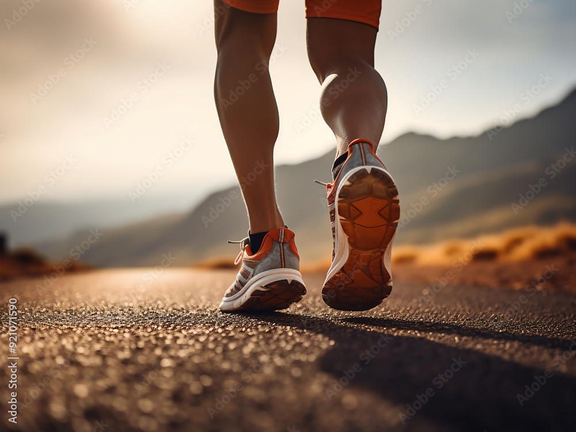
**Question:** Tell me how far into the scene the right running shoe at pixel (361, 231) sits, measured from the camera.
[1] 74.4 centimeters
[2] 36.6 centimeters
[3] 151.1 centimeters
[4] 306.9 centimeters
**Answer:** 1

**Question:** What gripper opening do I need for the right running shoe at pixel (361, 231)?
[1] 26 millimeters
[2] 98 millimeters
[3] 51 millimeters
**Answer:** 2

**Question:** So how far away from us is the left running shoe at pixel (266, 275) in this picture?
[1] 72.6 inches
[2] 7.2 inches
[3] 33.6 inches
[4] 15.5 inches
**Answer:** 3

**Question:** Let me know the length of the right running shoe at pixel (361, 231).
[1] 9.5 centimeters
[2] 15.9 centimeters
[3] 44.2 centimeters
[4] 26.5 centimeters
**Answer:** 4

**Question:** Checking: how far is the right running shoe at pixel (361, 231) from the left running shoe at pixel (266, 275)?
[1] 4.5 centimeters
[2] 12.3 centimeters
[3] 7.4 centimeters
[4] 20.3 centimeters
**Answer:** 4

